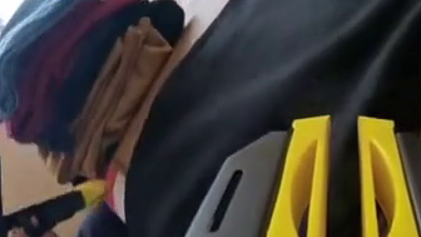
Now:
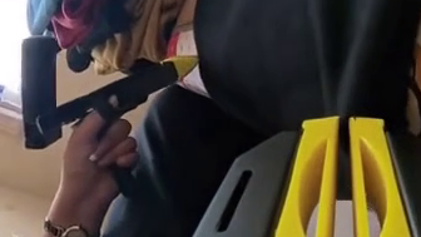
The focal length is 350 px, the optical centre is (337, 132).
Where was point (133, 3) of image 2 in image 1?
[77, 125]
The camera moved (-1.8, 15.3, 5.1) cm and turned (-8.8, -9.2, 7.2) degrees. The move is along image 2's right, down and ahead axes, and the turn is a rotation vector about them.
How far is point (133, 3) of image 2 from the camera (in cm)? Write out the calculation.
Match in image 1: (77, 125)
Lens distortion: too large to triangulate
Estimated depth ≈ 45.6 cm
